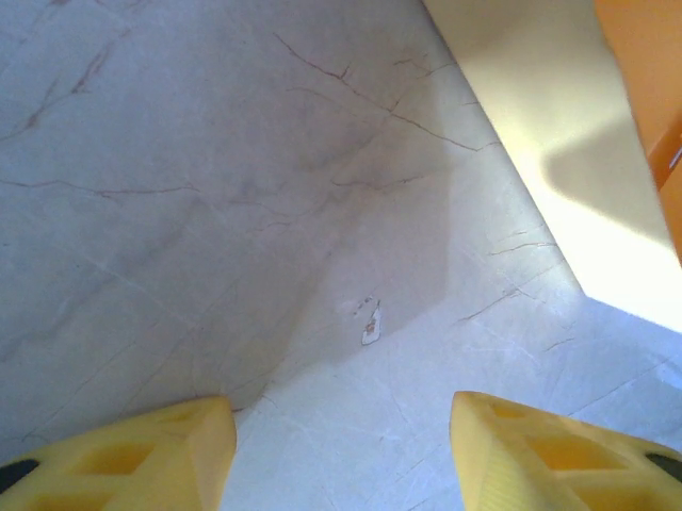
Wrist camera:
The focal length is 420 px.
Operator: camera to the point at (119, 397) distance pls
Use inches. Return JSON.
Robot: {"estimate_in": 3.1}
Operator: I need to know which of the point at (155, 232) and the point at (359, 379) is farther from the camera. Return JSON.
Robot: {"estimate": "point at (359, 379)"}
Operator: Let me check the distance from the point at (604, 122) to the point at (442, 463). Use inches. Return JSON.
Robot: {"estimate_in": 4.4}
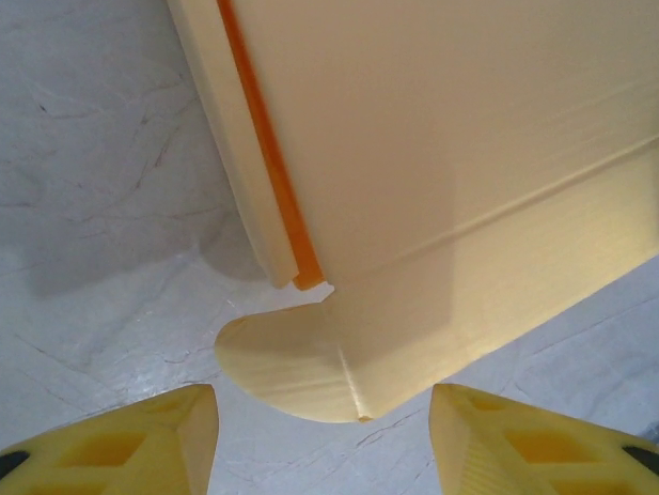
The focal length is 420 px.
Operator: camera to the point at (409, 345) distance pls
Use inches. Return JSON.
Robot: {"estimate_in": 4.1}
Operator: I need to know which of the point at (629, 148) and the point at (578, 402) is farther from the camera. Return JSON.
Robot: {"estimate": "point at (578, 402)"}
Operator: Let me check the distance from the point at (444, 225) to the point at (629, 148). Use inches. Return JSON.
Robot: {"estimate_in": 2.7}
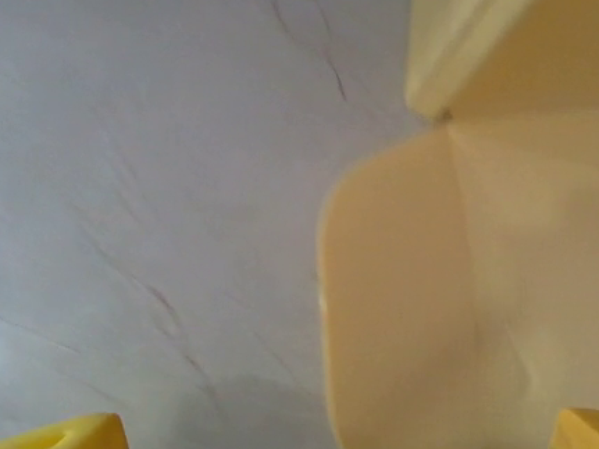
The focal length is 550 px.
Operator: camera to the point at (463, 407) distance pls
Use inches. Return JSON.
Robot: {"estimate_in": 4.9}
Operator: Let me check the distance from the point at (177, 86) to the point at (324, 156). Use inches. Return JSON.
Robot: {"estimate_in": 1.6}
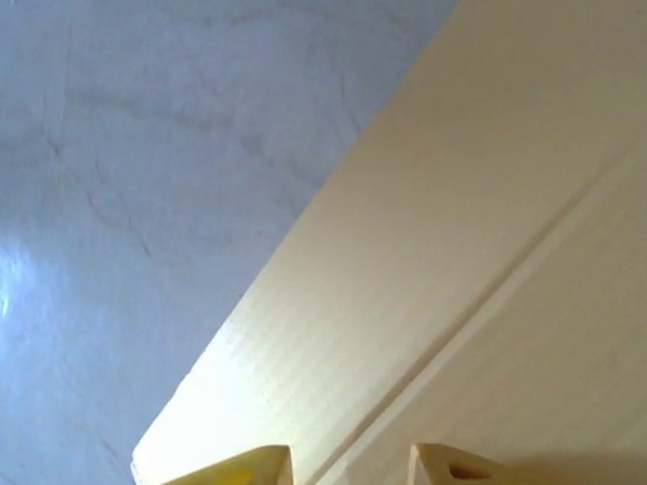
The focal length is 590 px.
Operator: camera to the point at (38, 361) distance pls
Use inches. Return JSON.
Robot: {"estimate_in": 8.0}
Operator: Let me check the distance from the point at (346, 163) to the point at (83, 156). Use inches. Return JSON.
Robot: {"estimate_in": 4.0}
